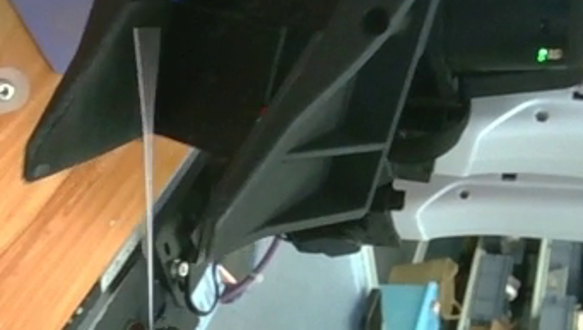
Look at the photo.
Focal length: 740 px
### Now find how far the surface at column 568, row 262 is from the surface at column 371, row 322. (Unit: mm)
4223 mm.

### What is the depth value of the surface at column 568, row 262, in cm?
490.7 cm.

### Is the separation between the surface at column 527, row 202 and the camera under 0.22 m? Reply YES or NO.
NO.

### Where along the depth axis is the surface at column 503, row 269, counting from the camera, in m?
4.938 m.

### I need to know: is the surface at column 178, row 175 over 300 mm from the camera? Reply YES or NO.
YES.

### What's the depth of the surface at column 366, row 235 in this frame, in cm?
48.9 cm.

